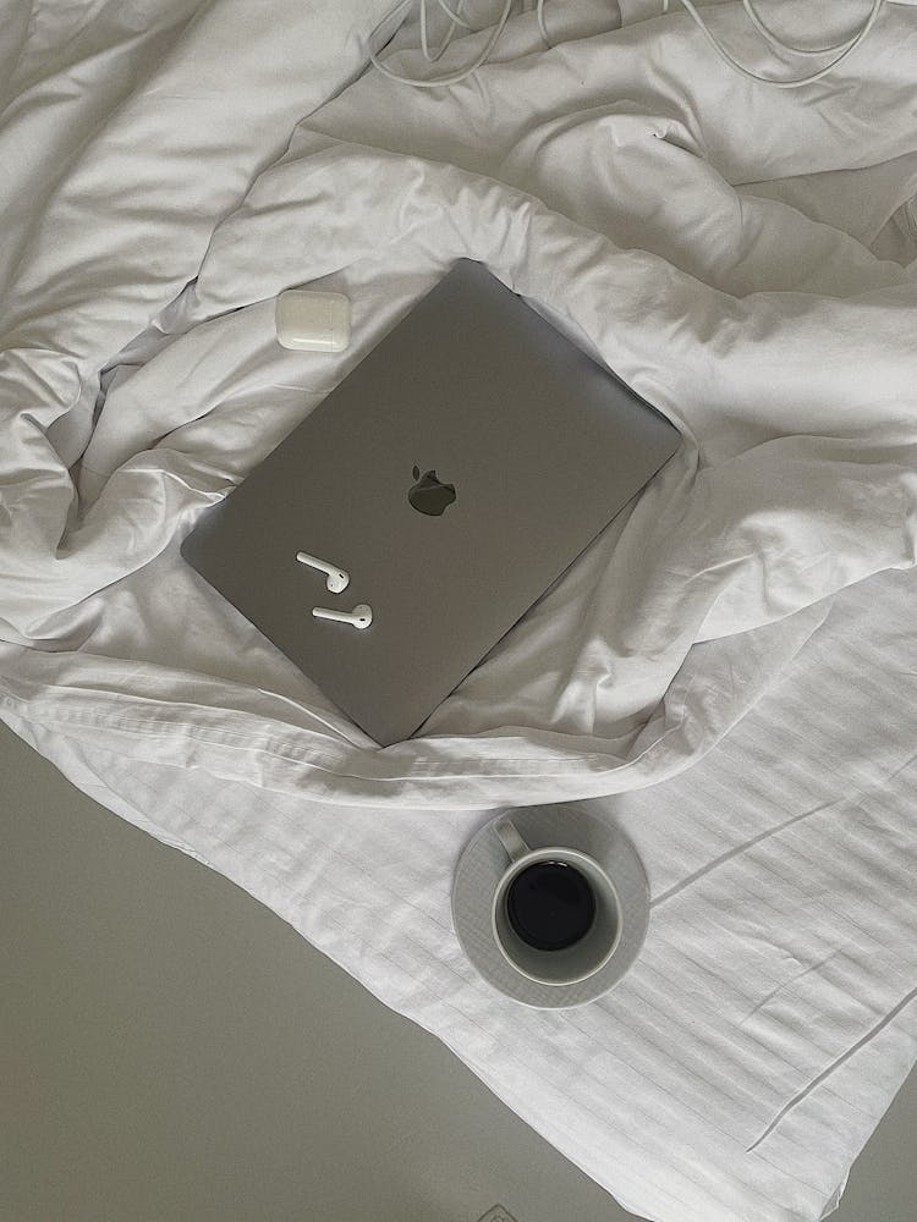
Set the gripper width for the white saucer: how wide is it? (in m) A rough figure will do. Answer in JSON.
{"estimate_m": 0.14}

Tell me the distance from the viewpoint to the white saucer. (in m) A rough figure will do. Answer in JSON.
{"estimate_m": 1.14}

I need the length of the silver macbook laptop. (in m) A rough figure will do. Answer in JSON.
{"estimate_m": 0.31}

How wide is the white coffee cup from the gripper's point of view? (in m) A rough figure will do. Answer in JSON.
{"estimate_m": 0.09}

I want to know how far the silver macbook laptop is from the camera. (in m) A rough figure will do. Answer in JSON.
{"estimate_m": 1.17}

